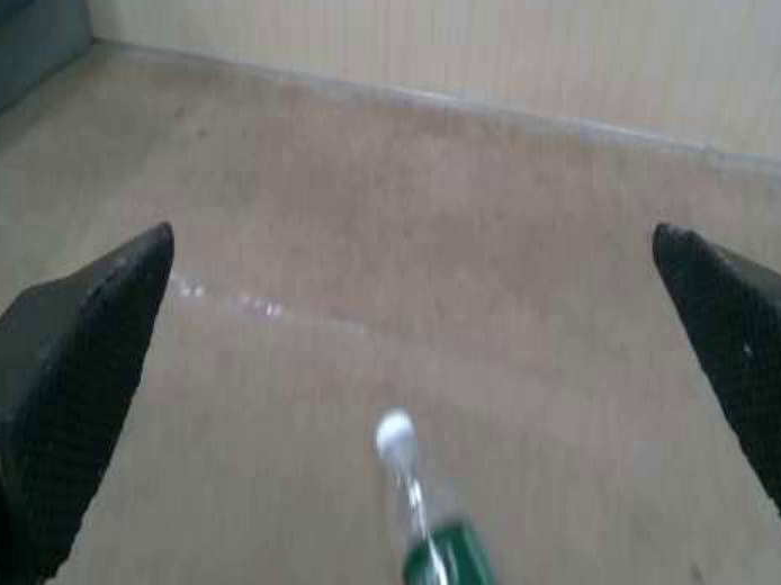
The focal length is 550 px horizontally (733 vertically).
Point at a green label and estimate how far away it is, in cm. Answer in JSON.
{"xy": [448, 564], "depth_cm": 37.2}
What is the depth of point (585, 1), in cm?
78.2
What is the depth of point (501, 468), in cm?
46.9
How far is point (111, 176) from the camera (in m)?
0.745
